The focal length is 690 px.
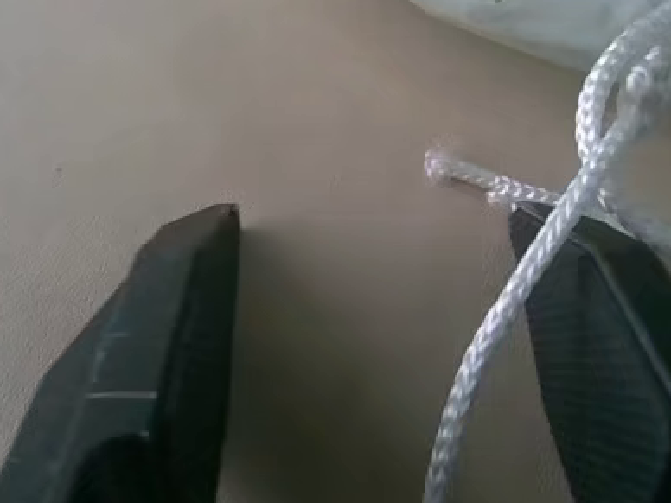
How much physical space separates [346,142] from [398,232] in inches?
0.66

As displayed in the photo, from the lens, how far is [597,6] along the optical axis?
0.310 feet

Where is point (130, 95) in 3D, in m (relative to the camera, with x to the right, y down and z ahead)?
(-0.033, -0.025, 0.107)

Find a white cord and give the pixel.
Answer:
(575, 204)

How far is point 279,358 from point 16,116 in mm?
53

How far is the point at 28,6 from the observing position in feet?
0.347

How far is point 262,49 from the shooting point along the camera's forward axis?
4.24 inches

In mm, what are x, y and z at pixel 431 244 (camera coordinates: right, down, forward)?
(15, -1, 107)

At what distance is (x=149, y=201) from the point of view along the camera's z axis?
0.104m

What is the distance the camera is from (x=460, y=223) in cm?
11.0

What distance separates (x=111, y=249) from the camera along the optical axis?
9.7 centimetres

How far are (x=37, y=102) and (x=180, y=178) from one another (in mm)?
24

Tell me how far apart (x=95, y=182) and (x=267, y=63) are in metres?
0.032

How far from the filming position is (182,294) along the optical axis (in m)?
0.088

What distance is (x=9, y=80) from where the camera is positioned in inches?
3.92
